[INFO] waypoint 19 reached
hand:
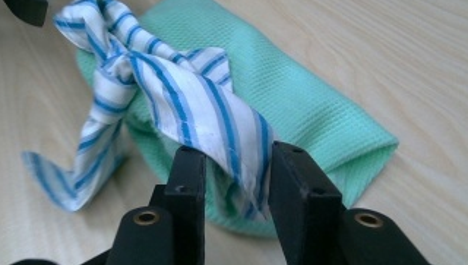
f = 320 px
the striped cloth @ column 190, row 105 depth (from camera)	0.093 metres.
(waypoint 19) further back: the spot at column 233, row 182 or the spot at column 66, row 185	The spot at column 66, row 185.
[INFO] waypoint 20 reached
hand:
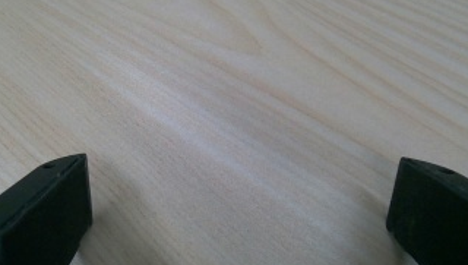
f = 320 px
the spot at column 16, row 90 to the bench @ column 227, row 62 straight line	0.084 metres.
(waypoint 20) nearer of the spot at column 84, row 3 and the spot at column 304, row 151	The spot at column 304, row 151.
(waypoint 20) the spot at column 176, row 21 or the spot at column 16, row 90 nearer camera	The spot at column 16, row 90.
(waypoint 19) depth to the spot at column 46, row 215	0.153 metres.
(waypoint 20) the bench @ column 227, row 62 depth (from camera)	0.130 metres.
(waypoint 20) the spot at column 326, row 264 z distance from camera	0.096 metres.
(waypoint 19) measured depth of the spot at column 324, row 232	0.075 metres.
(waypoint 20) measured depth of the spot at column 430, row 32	0.144 metres.
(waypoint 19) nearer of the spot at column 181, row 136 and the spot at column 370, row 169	The spot at column 181, row 136.
